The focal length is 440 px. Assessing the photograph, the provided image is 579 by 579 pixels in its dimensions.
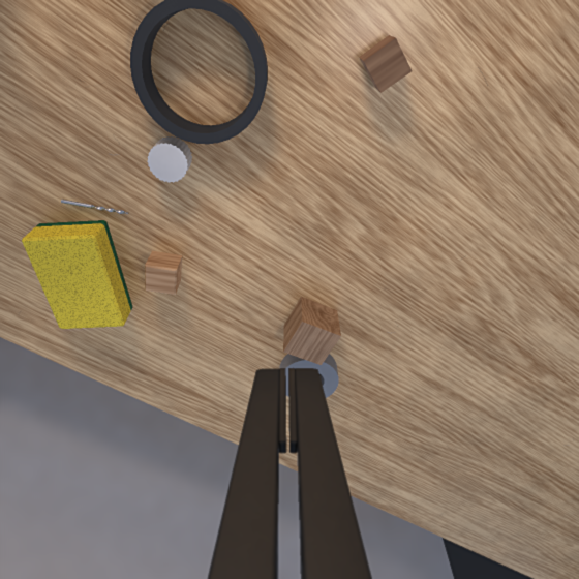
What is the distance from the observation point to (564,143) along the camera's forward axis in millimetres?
347

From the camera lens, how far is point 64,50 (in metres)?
0.310

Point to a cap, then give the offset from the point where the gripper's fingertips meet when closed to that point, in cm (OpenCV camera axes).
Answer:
(170, 159), offset (-9.0, -12.1, 21.4)

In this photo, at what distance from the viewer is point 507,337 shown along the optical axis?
1.497 feet

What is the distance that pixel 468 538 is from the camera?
2.219 feet

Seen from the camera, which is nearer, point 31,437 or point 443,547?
point 31,437

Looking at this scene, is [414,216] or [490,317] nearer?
[414,216]

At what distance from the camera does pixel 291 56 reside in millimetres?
313

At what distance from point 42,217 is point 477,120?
36.4 cm

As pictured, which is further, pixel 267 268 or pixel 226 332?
pixel 226 332

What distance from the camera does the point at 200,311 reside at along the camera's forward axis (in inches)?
17.19

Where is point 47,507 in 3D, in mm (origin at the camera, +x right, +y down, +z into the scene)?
(-324, 291, 591)

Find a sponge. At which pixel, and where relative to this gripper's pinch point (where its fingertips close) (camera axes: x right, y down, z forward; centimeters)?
[80, 273], offset (-17.7, -3.6, 25.6)

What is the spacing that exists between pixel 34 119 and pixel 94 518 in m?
0.536

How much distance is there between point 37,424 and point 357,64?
25.73 inches

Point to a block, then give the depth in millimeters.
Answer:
[162, 272], 380 millimeters

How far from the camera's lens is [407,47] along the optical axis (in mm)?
310

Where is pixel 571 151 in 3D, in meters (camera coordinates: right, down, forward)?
(0.223, -0.109, 0.350)

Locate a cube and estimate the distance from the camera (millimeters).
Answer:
(386,63), 294 millimeters

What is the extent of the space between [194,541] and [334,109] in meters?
0.657

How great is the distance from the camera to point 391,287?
42.2 centimetres
